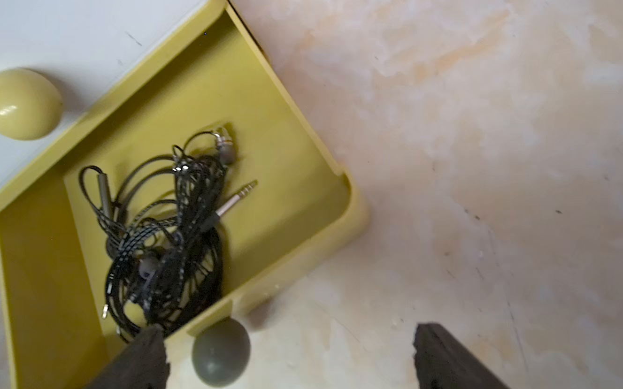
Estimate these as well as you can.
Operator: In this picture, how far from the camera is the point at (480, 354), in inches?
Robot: 6.2 in
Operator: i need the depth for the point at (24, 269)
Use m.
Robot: 0.186 m
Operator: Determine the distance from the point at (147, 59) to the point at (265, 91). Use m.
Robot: 0.079 m
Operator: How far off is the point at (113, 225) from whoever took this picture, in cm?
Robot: 21.3 cm
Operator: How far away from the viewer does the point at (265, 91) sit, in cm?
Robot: 21.2 cm
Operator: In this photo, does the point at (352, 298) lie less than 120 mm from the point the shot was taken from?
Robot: no
